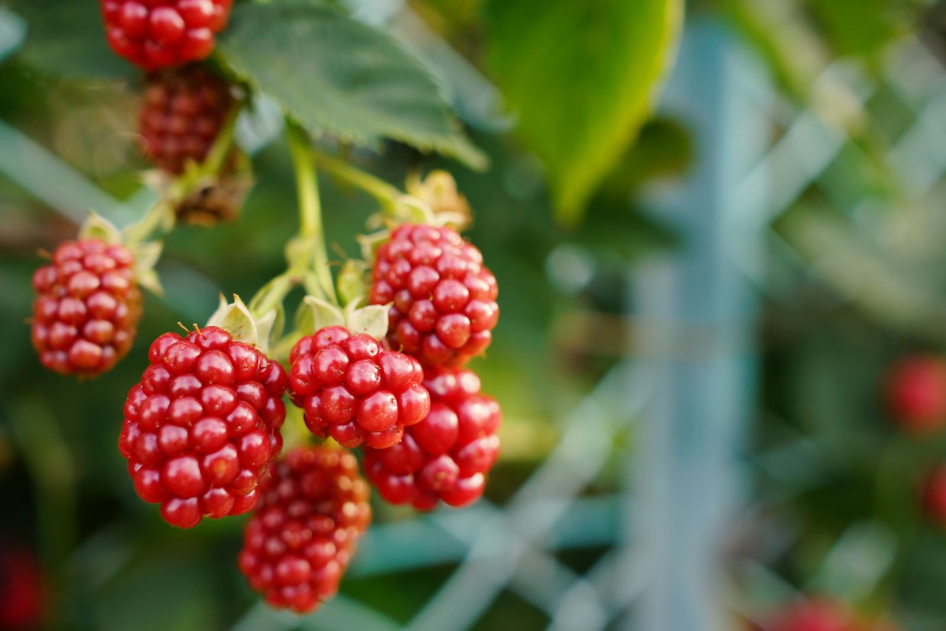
- Is the unripe blackberry seen at 203,425's width under 0.04 m? (yes/no)
- Yes
- What's the length of the vector from the unripe blackberry seen at 203,425 to the green sepal seen at 246,323, in meters?
- 0.015 m
- Quick check: width of the green stem seen at 310,208, in meters?
- 0.003 m
